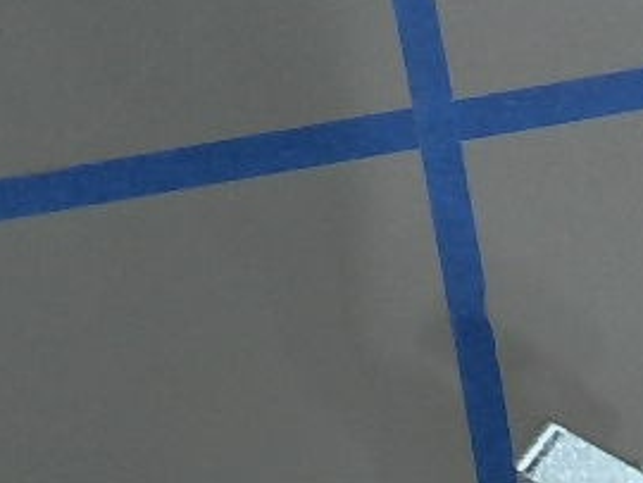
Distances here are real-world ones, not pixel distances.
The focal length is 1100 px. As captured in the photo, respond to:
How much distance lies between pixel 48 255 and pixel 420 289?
9.1 cm

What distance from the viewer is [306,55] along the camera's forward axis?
0.875ft

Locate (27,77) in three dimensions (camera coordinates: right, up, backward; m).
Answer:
(-0.069, 0.039, -0.276)

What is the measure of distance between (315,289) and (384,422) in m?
0.037

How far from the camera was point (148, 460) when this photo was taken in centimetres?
28.2

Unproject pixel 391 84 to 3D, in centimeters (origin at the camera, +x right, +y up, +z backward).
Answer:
(1.7, 3.8, -26.5)

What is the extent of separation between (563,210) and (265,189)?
7.2 centimetres

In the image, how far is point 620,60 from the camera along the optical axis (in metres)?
0.256

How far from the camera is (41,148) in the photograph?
27.8cm

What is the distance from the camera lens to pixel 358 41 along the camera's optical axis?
265mm

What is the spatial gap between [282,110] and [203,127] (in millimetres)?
19

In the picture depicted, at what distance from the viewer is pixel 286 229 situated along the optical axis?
0.272m

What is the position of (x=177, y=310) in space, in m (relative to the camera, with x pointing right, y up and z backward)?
(-0.035, -0.017, -0.277)

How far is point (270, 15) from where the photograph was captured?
0.267 metres

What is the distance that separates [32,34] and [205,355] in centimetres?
8.7

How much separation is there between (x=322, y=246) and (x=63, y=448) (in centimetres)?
8.2

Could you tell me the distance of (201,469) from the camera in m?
0.281

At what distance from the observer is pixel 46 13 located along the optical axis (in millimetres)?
274
